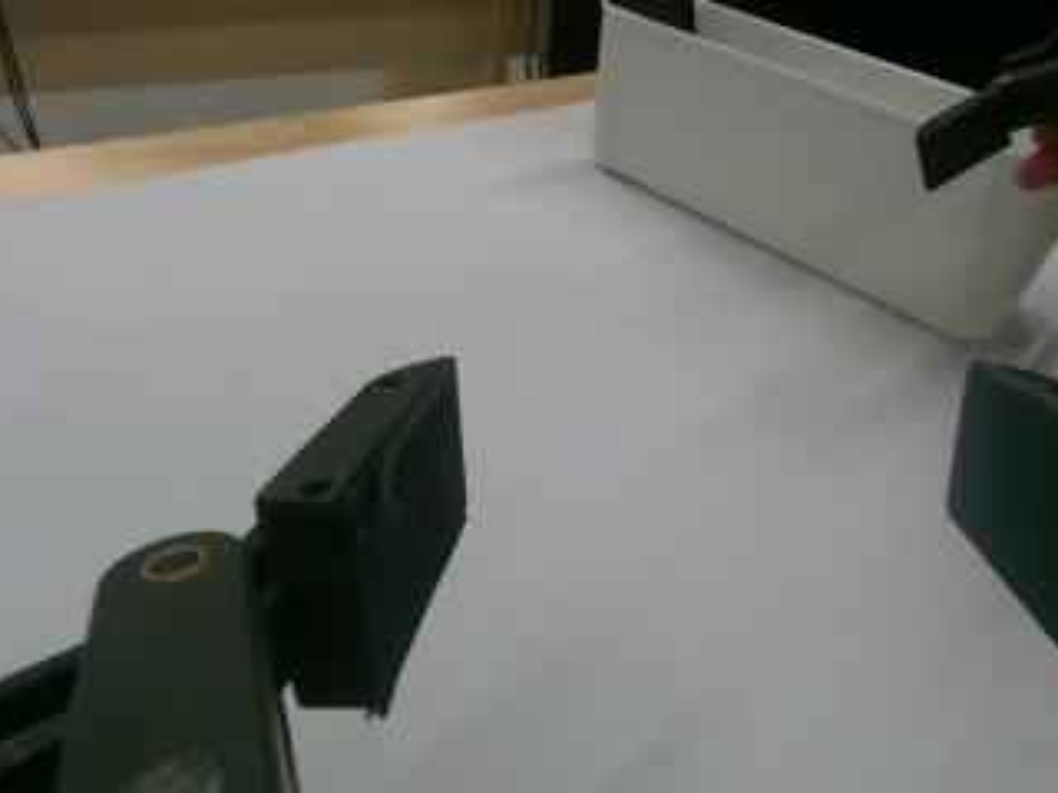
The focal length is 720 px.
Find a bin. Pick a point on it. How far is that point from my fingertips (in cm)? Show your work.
Where the fingertips would meet: pixel (698, 409), depth ~ 11.2 cm
Bin: pixel (811, 173), depth ~ 36.7 cm
Forward = object depth - fingertip depth = 36.7 - 11.2 = 25.5 cm
Right of the fingertips ~ 8.1 cm
Down from the fingertips ~ -11.7 cm
Straight-line distance = sqrt(forward**2 + right**2 + down**2) = sqrt(25.5**2 + 8.1**2 + (-11.7)**2) = 29.2 cm
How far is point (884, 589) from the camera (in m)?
0.232
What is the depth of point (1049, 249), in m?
0.332
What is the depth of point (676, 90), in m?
0.392
